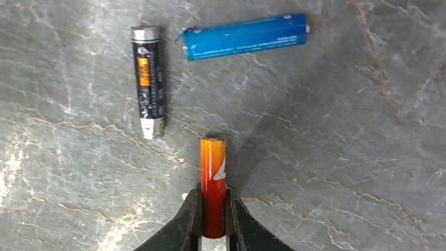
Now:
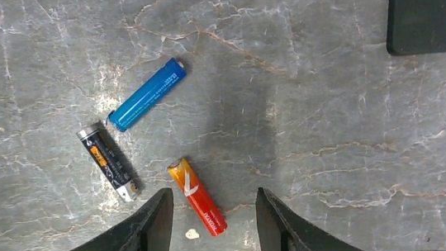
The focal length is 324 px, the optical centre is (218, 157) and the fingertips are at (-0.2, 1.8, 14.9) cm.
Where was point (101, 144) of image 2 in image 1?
[154, 59]
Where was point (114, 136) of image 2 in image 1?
[173, 57]
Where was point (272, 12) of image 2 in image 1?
[439, 34]
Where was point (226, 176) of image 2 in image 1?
[262, 166]
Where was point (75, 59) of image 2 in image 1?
out of view
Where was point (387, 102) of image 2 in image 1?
out of view
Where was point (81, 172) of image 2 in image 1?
[107, 72]
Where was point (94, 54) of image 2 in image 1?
out of view
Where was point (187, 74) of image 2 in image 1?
[304, 43]
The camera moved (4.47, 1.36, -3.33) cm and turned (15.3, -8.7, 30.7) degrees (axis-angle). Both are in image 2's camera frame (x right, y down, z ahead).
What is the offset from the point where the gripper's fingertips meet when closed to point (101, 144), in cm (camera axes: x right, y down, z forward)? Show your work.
Same point in image 1: (154, 59)
Lens distortion: small
With the camera's turn undone = (154, 59) rotated by (-15.3, 8.7, -30.7) degrees = (187, 177)
Parallax in x = 187 - 101 = 86 px
Pixels from centre = 187 - 218 = -31 px
Depth = (focal length * move right - pixels from centre * move ahead) / parallax = (324 * 4.47 - (-31) * (-3.33)) / 86 = (1448.28 - 103.23) / 86 = 1345.05 / 86 = 15.6 cm
Right of the camera = (x - centre x) * depth / focal length = (101 - 218) * 15.6 / 324 = -5.6 cm
Down from the camera = (y - centre y) * depth / focal length = (144 - 157) * 15.6 / 324 = -0.6 cm
Offset = (right, down, depth) - fingertips = (-5.6, -0.6, 15.6) - (-0.2, 1.8, 14.9) = (-5.4, -2.4, 0.7) cm
Between the fingers? no
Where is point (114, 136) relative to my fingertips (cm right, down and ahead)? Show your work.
Same point in image 1: (173, 57)
Lens distortion: small
With the camera's turn undone = (173, 57) rotated by (-15.3, 8.7, -30.7) degrees = (201, 166)
Parallax in x = 201 - 114 = 87 px
Pixels from centre = 201 - 218 = -17 px
Depth = (focal length * move right - pixels from centre * move ahead) / parallax = (324 * 4.47 - (-17) * (-3.33)) / 87 = (1448.28 - 56.61) / 87 = 1391.67 / 87 = 16.0 cm
Right of the camera = (x - centre x) * depth / focal length = (114 - 218) * 16.0 / 324 = -5.1 cm
Down from the camera = (y - centre y) * depth / focal length = (136 - 157) * 16.0 / 324 = -1.0 cm
Offset = (right, down, depth) - fingertips = (-5.1, -1.0, 16.0) - (-0.2, 1.8, 14.9) = (-4.9, -2.8, 1.1) cm
Between the fingers? no
